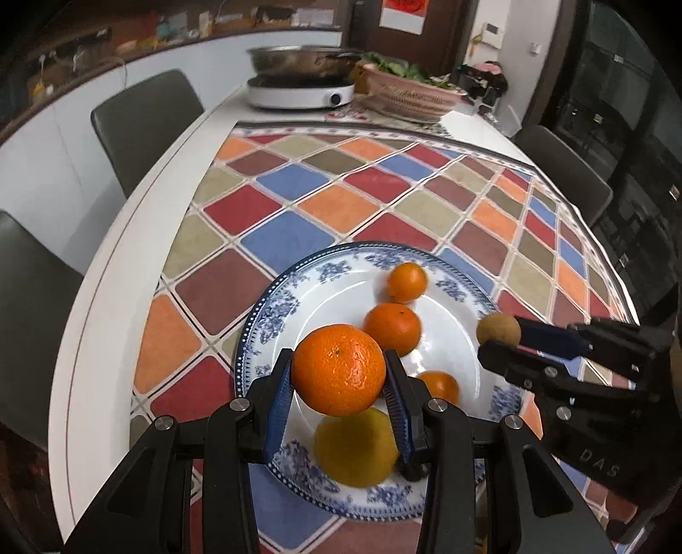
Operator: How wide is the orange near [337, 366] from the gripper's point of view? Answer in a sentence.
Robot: The orange near [337, 366] is approximately 36 millimeters in width.
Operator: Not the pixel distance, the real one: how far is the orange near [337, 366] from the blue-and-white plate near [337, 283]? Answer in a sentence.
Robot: In the real scene, the orange near [337, 366] and the blue-and-white plate near [337, 283] are separated by 123 millimeters, point to point.
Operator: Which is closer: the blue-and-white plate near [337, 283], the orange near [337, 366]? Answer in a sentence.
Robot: Of the blue-and-white plate near [337, 283] and the orange near [337, 366], the lower depth value goes to the orange.
